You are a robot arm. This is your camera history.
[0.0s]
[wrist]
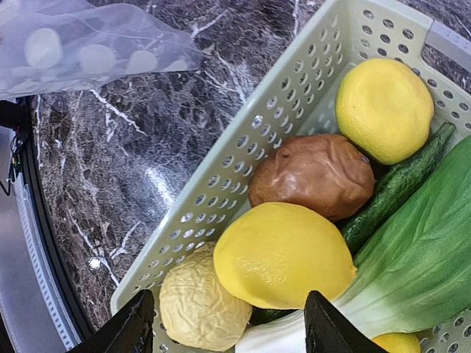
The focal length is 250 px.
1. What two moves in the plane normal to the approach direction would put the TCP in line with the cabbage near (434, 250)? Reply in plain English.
The move is 10.7 centimeters right and 1.0 centimeters up.
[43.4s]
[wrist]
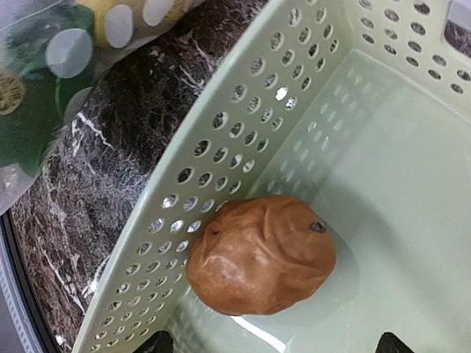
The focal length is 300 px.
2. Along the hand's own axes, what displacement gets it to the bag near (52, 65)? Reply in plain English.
Move 12.3 centimeters left, 9.9 centimeters up and 8.2 centimeters forward.
